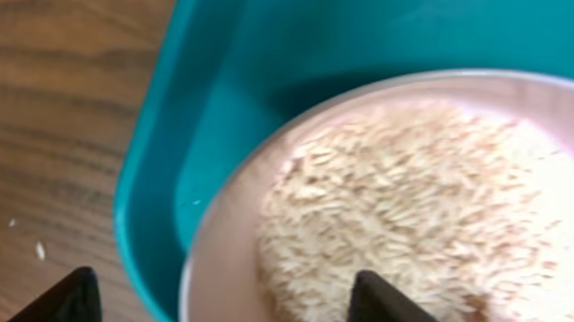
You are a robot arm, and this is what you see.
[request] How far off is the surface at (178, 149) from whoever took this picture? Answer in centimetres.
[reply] around 15.2 cm
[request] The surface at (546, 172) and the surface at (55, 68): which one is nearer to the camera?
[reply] the surface at (546, 172)
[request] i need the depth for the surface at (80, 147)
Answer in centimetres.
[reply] around 15.9 cm
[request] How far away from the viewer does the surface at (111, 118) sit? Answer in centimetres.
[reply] around 15.5 cm
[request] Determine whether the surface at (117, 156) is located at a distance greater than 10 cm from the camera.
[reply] yes
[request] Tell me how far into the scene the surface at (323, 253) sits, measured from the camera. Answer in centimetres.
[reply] around 14.0 cm
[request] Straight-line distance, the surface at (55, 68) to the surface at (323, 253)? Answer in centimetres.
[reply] around 10.6 cm
